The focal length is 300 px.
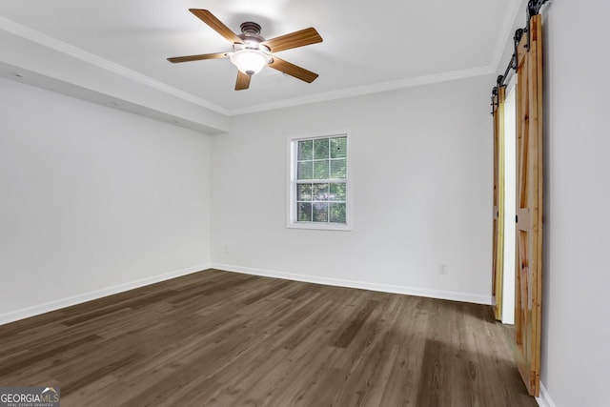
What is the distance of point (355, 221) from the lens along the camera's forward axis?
4.11 m

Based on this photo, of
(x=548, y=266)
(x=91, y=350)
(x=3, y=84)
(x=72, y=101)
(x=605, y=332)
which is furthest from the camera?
(x=72, y=101)

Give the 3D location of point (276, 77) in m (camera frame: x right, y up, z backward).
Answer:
(-0.35, 1.56, -3.72)

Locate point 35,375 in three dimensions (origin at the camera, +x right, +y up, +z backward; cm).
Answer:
(-183, -116, -204)

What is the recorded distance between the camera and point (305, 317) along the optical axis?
3076 mm

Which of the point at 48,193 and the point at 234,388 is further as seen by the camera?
the point at 48,193

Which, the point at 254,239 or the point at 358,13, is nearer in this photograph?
the point at 358,13

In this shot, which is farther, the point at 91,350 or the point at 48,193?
the point at 48,193

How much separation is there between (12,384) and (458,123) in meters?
4.57

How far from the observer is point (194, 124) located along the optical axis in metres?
4.62

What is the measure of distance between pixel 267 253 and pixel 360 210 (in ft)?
5.54

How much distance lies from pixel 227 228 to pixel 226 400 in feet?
11.8

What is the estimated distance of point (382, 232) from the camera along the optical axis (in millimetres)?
3949

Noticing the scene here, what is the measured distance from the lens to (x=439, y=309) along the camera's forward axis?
329 cm

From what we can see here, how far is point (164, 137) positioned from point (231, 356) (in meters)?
3.48

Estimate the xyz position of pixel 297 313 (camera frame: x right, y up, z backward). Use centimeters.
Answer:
(-8, -117, -321)

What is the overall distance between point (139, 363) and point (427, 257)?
314 centimetres

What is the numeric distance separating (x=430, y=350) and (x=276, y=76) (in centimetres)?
330

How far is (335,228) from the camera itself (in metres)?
4.24

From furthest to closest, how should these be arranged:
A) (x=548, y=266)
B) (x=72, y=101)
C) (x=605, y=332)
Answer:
(x=72, y=101) > (x=548, y=266) > (x=605, y=332)

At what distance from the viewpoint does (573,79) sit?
138 cm

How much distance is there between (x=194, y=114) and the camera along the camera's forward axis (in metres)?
4.50

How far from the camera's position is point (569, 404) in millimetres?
1387
